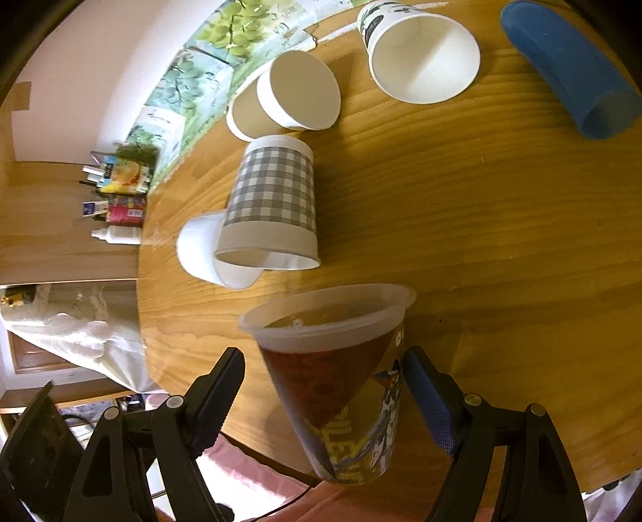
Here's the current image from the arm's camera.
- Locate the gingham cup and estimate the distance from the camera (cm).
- (273, 209), 13.3 cm
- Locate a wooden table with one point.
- (501, 261)
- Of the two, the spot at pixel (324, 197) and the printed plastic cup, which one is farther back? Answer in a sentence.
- I think the spot at pixel (324, 197).
